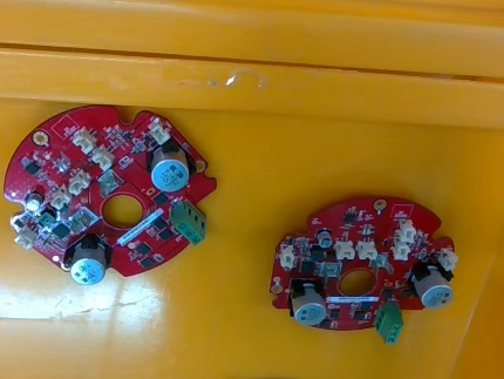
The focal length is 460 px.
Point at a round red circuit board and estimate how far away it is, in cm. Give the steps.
Location: (97, 149)
Endpoints: (6, 177), (198, 200)
Size in the image = √((198 - 6)² + (200 - 177)²) = 193 px
Real size ≈ 8.6 cm
Distance = focal length · real size / size in the image = 460 · 8.6 / 193 = 20.5 cm
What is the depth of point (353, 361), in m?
0.27
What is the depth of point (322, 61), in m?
0.14
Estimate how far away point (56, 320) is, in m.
0.25
